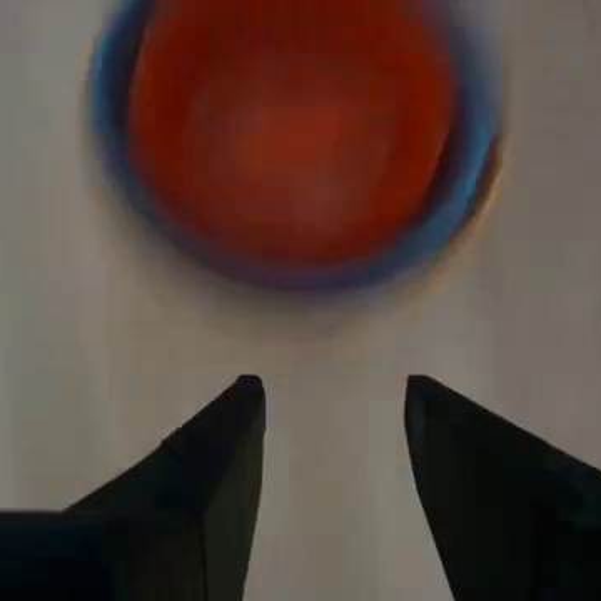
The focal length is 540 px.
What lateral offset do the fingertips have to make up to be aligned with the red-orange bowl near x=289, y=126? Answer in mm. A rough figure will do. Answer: 12 mm to the left
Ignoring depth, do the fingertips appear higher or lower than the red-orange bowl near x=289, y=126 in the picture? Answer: Lower
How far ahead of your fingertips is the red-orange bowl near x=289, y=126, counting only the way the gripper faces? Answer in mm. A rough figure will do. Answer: 168 mm
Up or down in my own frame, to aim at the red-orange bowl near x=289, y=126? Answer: Up
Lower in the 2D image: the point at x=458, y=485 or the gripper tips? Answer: The point at x=458, y=485
